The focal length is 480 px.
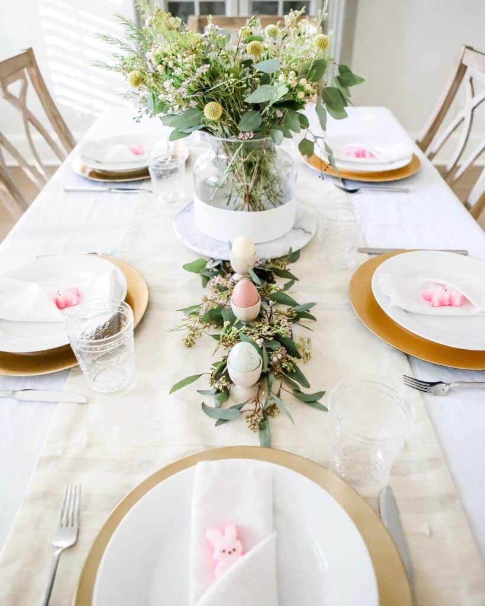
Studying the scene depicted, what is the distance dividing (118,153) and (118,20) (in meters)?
0.42

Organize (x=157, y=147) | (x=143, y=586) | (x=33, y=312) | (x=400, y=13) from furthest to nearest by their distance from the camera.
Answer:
(x=400, y=13)
(x=157, y=147)
(x=33, y=312)
(x=143, y=586)

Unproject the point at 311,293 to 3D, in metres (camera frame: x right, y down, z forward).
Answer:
(0.13, -0.02, 0.92)

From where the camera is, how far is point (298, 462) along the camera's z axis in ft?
1.93

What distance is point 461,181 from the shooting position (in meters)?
3.07

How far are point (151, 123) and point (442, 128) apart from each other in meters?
2.18

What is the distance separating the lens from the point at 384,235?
1.10 metres

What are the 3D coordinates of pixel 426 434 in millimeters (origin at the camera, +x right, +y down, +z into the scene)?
(249, 178, 654)

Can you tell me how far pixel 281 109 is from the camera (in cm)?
84

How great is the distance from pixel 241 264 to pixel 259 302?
0.34ft

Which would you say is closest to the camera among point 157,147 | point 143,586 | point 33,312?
point 143,586

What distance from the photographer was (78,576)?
500mm

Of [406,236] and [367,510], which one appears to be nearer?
[367,510]

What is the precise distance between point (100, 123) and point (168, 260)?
2.94ft

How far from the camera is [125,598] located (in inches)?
18.0

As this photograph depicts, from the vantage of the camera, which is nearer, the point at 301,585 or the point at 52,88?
the point at 301,585

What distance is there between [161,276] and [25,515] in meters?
0.51

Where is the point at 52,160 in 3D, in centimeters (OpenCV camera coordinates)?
(-131, -98, 333)

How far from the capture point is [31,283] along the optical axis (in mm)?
848

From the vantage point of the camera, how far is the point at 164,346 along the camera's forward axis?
80 centimetres

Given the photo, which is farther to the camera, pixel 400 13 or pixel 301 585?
pixel 400 13

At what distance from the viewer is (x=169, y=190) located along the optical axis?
1.22m

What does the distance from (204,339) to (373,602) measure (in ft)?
1.53
